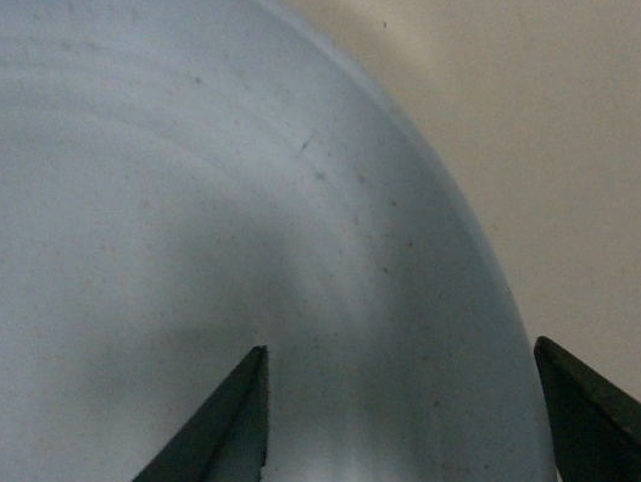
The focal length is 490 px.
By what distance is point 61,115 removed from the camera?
4.40 inches

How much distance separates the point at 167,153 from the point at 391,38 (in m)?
0.059

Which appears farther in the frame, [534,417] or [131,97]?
[131,97]

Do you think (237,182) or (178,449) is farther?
(237,182)

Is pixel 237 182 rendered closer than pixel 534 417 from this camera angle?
No

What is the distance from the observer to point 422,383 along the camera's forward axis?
0.098m

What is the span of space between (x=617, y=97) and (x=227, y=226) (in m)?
0.097

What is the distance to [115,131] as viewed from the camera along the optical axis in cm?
11.1

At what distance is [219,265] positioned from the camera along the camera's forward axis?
0.108 meters

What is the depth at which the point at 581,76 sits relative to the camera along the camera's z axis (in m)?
0.114

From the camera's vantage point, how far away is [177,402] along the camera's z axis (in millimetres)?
106

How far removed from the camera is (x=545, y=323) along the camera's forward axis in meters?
0.110

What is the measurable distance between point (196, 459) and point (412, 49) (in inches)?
3.87

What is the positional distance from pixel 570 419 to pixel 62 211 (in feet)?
0.361

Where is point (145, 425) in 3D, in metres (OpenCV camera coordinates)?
(-0.038, 0.040, 0.106)

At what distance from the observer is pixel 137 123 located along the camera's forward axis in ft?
0.361

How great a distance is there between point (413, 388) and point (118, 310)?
0.066 metres

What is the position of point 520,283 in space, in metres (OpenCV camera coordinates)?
(0.046, 0.010, 0.111)

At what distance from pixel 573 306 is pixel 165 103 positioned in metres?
0.103

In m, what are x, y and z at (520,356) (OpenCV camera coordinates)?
(0.036, 0.021, 0.086)

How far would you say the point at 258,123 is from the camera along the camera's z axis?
4.07 inches
